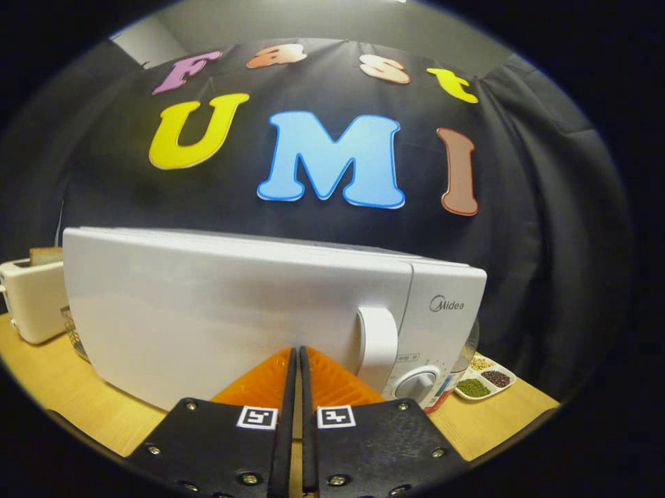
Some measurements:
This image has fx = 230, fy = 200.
Operator: Can you tell me whether pixel (320, 330) or pixel (461, 227) is closer to the camera?
Robot: pixel (320, 330)
Operator: How far back from the lens is pixel (492, 297), in inches?
Robot: 22.8
Operator: Verify: pixel (249, 217) has smaller depth from the camera than pixel (475, 294).
Robot: No
Operator: Pixel (251, 265) vs pixel (248, 191), which is nearer the lens?
Robot: pixel (251, 265)
